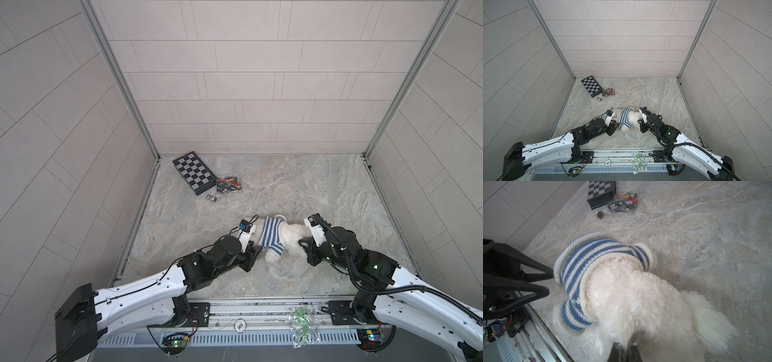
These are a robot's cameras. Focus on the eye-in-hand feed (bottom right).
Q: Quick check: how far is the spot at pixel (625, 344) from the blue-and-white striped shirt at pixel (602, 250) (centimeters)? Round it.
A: Looks like 10 centimeters.
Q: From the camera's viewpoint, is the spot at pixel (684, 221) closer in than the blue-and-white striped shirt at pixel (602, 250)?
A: nope
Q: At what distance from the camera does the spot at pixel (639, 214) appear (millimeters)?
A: 373 millimeters, roughly.
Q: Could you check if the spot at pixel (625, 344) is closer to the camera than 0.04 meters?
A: nope
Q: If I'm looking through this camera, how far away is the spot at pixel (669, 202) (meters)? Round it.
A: Roughly 0.36 meters.
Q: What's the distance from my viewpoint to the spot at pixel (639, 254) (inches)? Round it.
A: I'd say 6 inches.
